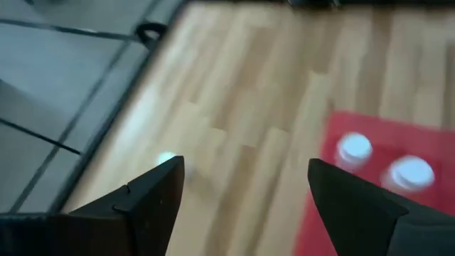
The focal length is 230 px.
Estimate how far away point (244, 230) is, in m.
0.38
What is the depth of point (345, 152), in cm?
32.4
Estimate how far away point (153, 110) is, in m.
0.54
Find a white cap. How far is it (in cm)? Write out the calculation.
Position in the image: (411, 171)
Edge pixels: (404, 157), (419, 189)
Size in pixels = sqrt((419 - 404)^2 + (189 - 157)^2) = 35 px
Actual size: about 4.2 cm
Distance = focal length * actual size / size in pixels = 230 * 4.2 / 35 = 27.6 cm
